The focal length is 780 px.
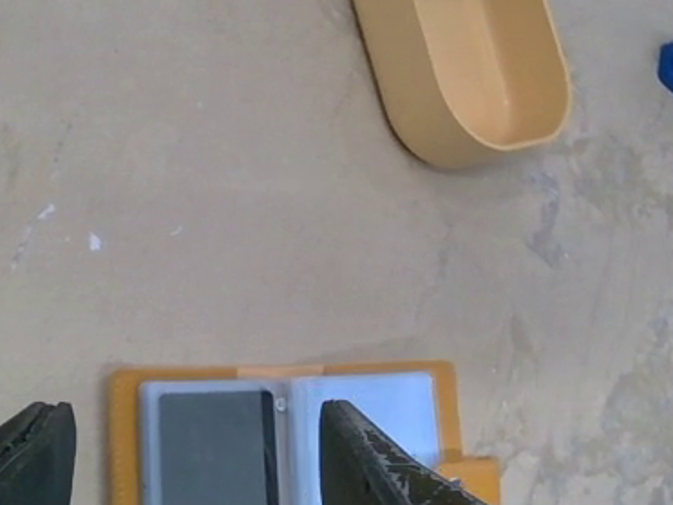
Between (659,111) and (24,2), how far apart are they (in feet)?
1.423

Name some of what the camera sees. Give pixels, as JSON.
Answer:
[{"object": "tray", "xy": [471, 102]}]

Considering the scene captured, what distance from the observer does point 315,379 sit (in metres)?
0.334

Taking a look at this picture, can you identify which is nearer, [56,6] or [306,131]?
[56,6]

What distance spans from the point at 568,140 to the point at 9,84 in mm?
337

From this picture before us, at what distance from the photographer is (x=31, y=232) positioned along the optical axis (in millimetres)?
281

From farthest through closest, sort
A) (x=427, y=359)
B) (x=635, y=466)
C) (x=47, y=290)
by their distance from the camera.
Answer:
(x=635, y=466) > (x=427, y=359) > (x=47, y=290)

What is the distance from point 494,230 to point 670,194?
0.179 metres

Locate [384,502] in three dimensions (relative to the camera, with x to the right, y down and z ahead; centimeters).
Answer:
(0.5, 3.0, 9.3)

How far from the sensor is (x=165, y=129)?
12.84 inches

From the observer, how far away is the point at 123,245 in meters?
0.303

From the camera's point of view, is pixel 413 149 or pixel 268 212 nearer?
pixel 268 212

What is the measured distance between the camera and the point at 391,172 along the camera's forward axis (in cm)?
40.2

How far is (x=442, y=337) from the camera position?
401mm

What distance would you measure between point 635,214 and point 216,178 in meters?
0.307

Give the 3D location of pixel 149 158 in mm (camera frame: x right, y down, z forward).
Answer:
(-79, -39, 318)

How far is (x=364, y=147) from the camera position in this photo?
1.291 ft

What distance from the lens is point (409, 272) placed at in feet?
1.297
